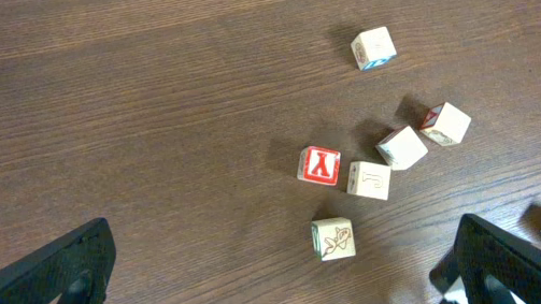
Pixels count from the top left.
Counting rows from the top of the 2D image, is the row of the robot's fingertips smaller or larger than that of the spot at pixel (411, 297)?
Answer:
Smaller
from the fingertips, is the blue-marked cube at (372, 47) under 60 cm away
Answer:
Yes
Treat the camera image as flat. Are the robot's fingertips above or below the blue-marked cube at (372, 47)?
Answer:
Below
